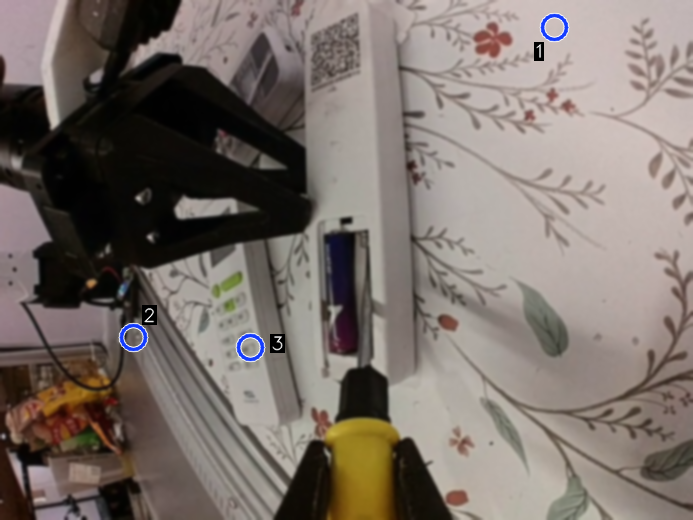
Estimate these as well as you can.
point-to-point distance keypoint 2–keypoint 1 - 57.0 centimetres
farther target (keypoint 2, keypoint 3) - keypoint 2
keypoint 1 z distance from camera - 9.8 centimetres
